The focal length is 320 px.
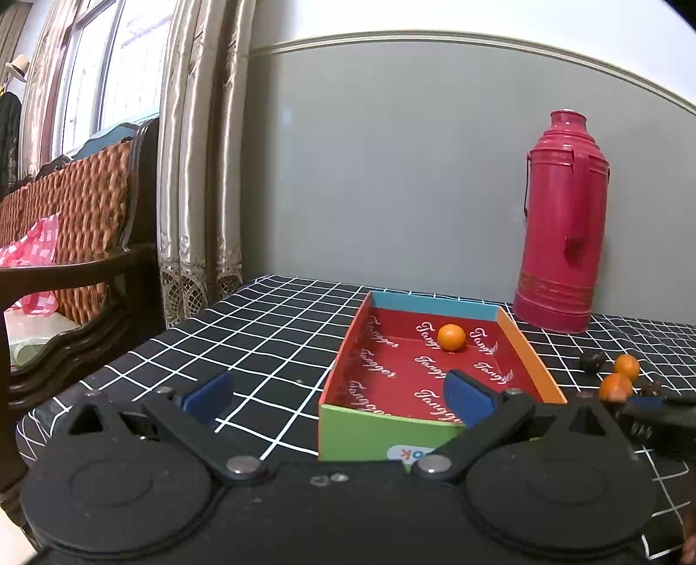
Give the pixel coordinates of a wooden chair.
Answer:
[78,261]

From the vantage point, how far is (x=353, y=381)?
30.0cm

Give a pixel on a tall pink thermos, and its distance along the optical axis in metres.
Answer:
(561, 226), 0.386 metres

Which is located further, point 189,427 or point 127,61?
point 127,61

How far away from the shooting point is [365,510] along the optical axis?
0.048 meters

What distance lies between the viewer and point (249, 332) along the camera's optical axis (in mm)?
399

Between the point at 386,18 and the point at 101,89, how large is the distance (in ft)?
4.052

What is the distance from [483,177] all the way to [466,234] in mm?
116

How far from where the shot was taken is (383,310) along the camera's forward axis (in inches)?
15.42

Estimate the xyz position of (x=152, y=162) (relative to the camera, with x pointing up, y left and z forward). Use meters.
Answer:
(0.313, 0.445, 0.628)

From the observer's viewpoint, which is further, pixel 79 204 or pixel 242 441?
pixel 79 204

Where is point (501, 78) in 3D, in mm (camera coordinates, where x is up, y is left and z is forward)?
(422, -314, 473)

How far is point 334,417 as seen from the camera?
0.173m

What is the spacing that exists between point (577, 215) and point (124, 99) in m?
1.470

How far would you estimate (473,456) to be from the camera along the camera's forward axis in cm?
6.1

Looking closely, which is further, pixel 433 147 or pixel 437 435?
pixel 433 147

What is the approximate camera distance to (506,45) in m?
0.445

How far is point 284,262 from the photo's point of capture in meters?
0.709

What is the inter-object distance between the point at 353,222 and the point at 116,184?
1.928 ft

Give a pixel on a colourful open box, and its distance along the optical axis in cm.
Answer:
(529, 361), 24.8 cm
